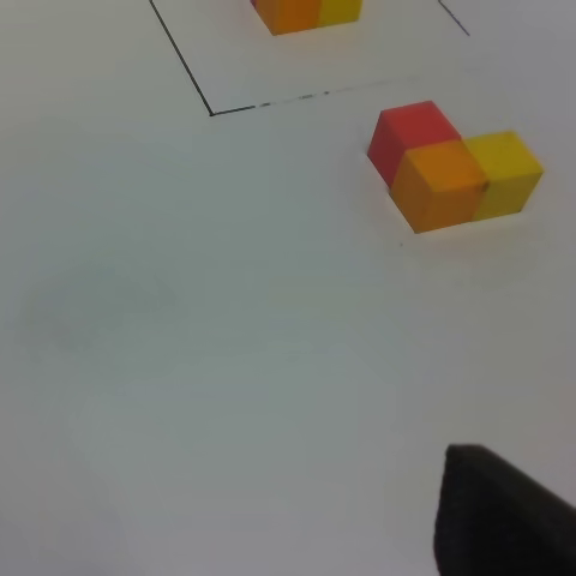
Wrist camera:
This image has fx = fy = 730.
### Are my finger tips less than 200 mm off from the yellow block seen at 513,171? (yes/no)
No

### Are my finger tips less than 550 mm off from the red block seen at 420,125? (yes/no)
Yes

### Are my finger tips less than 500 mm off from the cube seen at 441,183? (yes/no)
Yes

